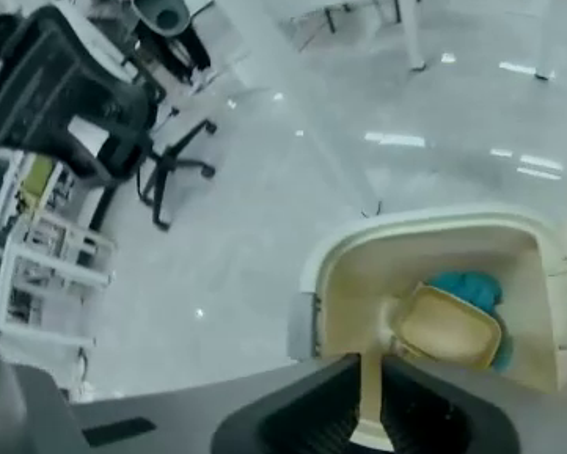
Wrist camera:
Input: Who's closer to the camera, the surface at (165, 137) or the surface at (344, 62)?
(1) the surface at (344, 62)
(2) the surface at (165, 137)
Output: (1)
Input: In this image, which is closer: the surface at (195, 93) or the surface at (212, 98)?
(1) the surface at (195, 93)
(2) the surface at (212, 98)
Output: (2)
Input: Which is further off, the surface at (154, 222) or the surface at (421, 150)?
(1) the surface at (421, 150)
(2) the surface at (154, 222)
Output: (2)
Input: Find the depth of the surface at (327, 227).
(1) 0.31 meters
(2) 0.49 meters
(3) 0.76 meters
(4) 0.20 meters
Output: (3)
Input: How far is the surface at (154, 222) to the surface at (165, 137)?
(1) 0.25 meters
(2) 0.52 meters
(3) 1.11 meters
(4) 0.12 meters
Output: (3)
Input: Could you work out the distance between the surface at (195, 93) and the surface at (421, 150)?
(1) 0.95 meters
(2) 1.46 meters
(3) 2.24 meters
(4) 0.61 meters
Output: (3)
